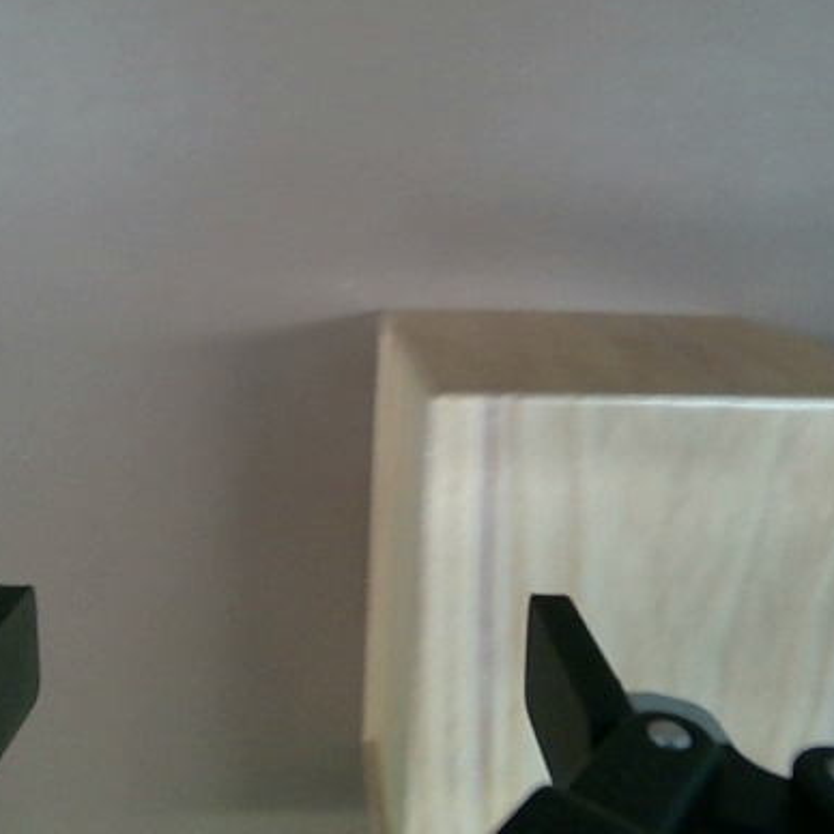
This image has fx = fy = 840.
[request] Give me the side offset to the block @ (731, 489), measured from the fingertips. (Unit: mm) Digits only. Positive means right.
[reply] +200
[request] How deep is the block @ (731, 489) relative to the fingertips, in the gripper's pointing direction (mm)? Digits only.
[reply] 231
